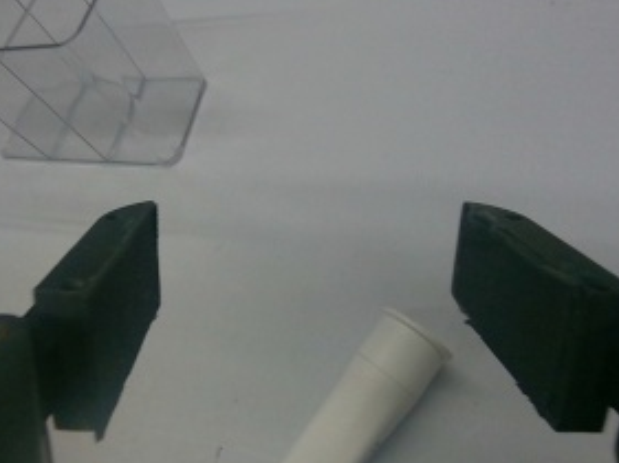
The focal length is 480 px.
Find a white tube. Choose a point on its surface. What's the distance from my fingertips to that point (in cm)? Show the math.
Where the fingertips would meet: at (301, 240), depth: about 11.2 cm
White tube: at (399, 360), depth: about 14.9 cm
Forward = object depth - fingertip depth = 14.9 - 11.2 = 3.7 cm
Right of the fingertips: about 3.4 cm
Down from the fingertips: about 4.0 cm
Total distance = sqrt(forward^2 + right^2 + down^2) = sqrt(3.7^2 + 3.4^2 + 4.0^2) = 6.4 cm
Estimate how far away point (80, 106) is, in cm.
21.2
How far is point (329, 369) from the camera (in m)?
0.178
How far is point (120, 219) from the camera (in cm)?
8.9
